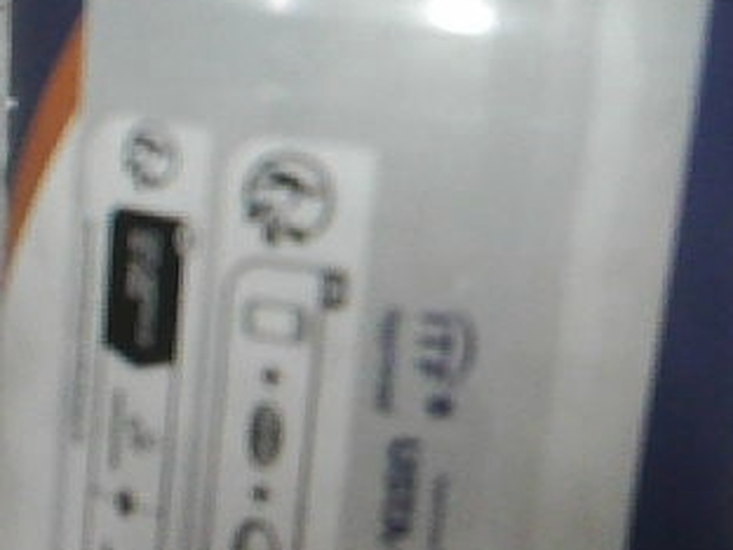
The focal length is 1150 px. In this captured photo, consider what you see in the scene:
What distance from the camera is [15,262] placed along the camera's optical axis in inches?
3.19

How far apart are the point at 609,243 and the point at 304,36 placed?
0.023 meters

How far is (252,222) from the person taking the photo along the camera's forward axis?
7.1 cm

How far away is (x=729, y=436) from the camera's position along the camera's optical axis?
78 mm

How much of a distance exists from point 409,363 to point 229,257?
13mm

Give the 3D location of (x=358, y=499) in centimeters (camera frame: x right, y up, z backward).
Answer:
(-0.1, -1.4, -7.3)

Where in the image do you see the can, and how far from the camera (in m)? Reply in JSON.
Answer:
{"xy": [400, 280], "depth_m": 0.071}

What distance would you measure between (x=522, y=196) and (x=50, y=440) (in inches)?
1.43

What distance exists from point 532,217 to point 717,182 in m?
0.013

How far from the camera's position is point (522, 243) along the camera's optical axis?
71 mm

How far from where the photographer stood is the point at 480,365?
72mm

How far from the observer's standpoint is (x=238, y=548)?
74 millimetres

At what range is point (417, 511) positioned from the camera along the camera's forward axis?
0.073 m

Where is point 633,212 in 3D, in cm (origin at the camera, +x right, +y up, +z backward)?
(1.7, 0.4, -7.2)

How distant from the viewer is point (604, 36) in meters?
0.069
